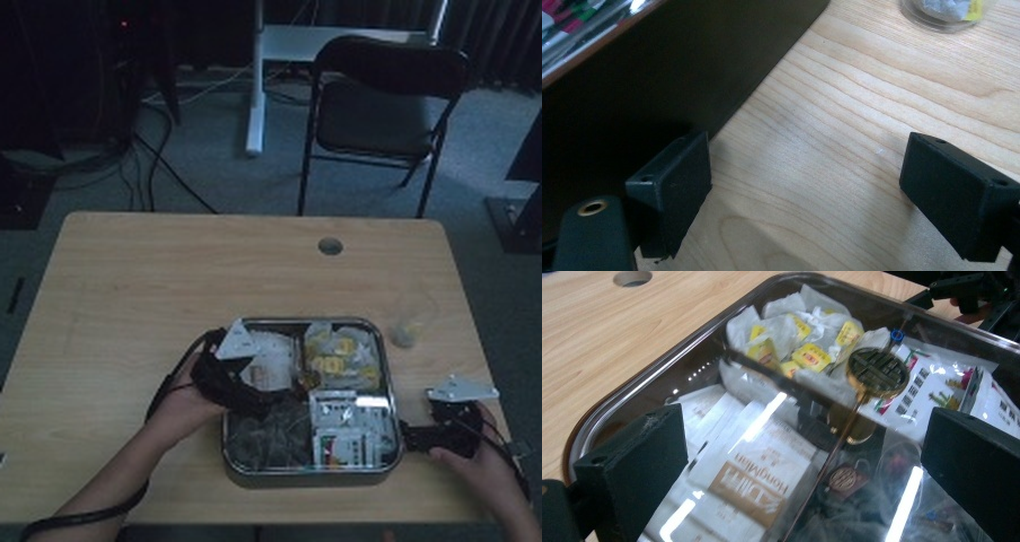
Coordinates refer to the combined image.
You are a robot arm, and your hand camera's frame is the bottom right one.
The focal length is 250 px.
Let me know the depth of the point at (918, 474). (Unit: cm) I'd estimate 13.8 centimeters.
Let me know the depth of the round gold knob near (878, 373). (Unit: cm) I'd estimate 12.5 centimeters.
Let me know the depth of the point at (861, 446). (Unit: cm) I'd estimate 15.3 centimeters.
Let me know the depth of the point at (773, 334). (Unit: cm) I'd estimate 19.2 centimeters.
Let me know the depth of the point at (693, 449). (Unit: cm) I'd estimate 16.3 centimeters.
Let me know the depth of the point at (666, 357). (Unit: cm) I'd estimate 16.6 centimeters.
